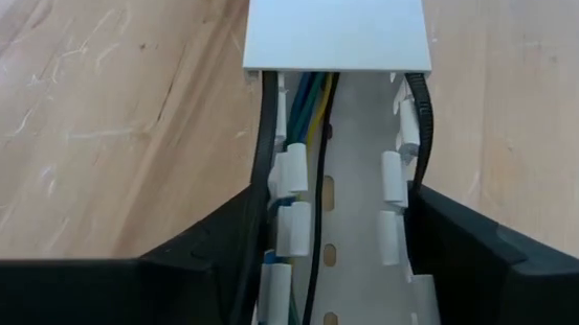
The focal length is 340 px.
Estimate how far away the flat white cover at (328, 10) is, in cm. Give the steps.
Actual size ≈ 5.3 cm
Edge pixels: (249, 10), (422, 10)
Apparent size = 422 - 249 = 173 px
Distance = focal length × actual size / apparent size = 340 × 5.3 / 173 = 10.4 cm
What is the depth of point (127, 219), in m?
0.136
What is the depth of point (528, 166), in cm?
14.1
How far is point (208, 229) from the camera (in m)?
0.071
